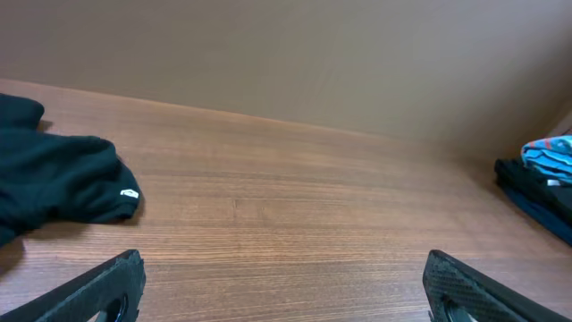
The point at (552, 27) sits 64.1cm from the camera.
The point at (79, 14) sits 45.3cm from the camera.
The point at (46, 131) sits 39.8cm from the camera.
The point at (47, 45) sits 46.8cm from the camera.
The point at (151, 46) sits 50.0cm from the camera.
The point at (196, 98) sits 57.4cm from the camera.
